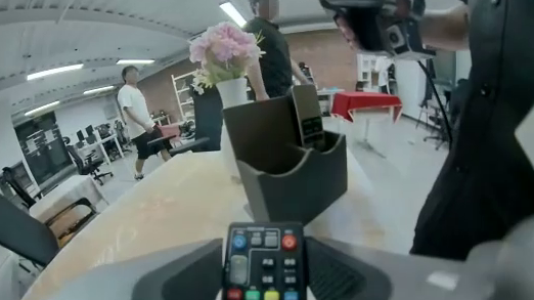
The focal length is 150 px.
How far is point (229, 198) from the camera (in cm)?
29.0
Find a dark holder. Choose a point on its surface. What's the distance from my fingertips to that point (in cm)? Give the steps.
Where the fingertips would meet: at (270, 234), depth ~ 11.0 cm
Dark holder: at (294, 182), depth ~ 17.4 cm
Forward = object depth - fingertip depth = 17.4 - 11.0 = 6.4 cm
Right of the fingertips ~ 3.1 cm
Down from the fingertips ~ -3.1 cm
Total distance = sqrt(forward**2 + right**2 + down**2) = sqrt(6.4**2 + 3.1**2 + (-3.1)**2) = 7.8 cm
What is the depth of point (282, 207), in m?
0.172
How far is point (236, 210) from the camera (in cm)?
25.6
